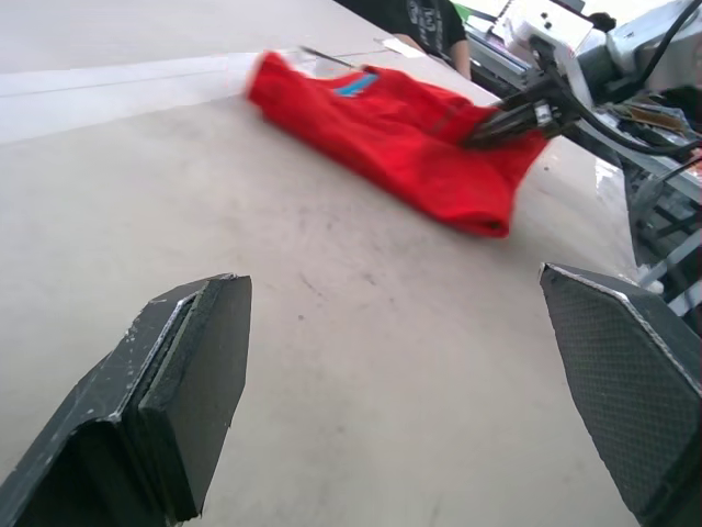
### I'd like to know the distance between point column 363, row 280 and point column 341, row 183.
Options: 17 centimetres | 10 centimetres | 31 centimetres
10 centimetres

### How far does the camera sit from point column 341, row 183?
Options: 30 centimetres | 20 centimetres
30 centimetres

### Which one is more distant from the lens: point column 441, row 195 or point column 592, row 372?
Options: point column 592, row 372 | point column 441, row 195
point column 441, row 195

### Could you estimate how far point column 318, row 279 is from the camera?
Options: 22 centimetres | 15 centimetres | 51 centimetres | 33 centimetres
22 centimetres

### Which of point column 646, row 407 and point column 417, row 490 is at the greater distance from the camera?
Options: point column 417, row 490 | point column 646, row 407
point column 417, row 490

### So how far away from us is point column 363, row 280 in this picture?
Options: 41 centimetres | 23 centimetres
23 centimetres

